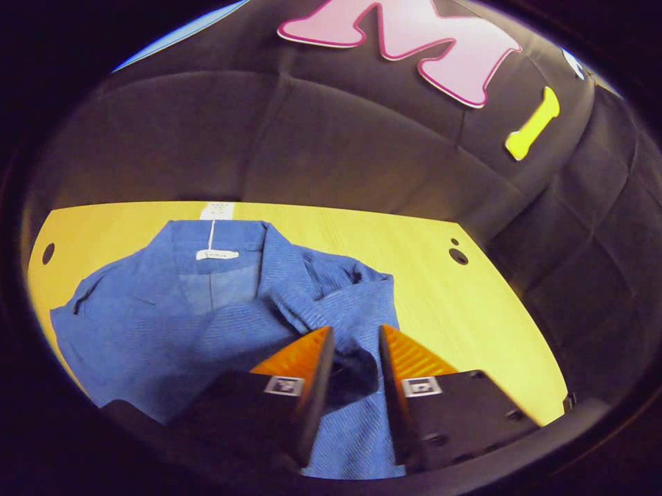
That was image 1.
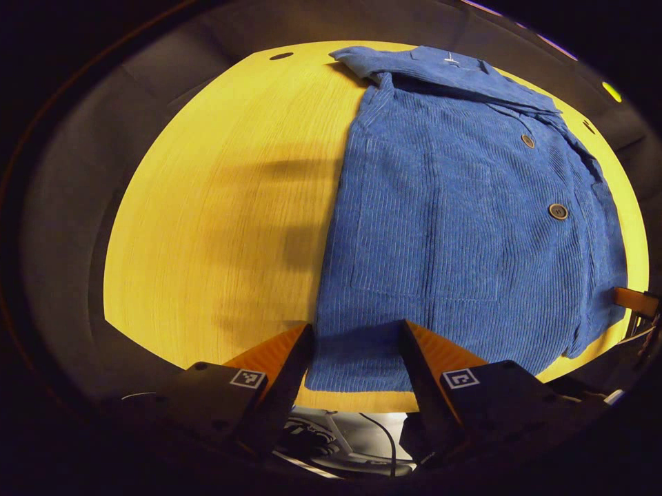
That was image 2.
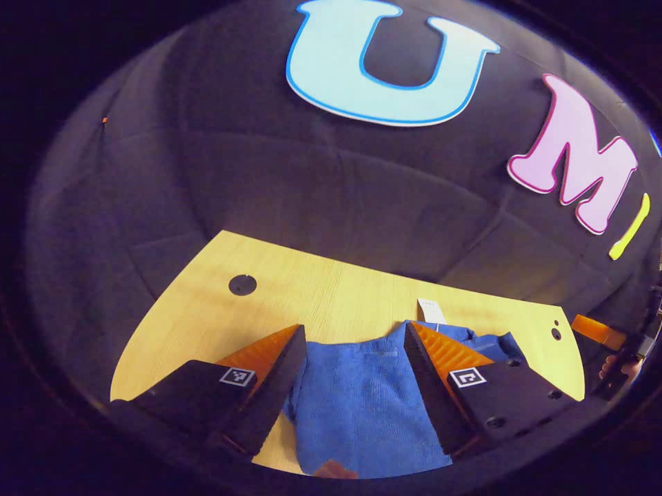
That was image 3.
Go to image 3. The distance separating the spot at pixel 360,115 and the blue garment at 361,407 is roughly 44.5 cm.
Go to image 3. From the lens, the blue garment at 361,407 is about 22.4 cm away.
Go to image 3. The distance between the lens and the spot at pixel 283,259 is 48.4 cm.
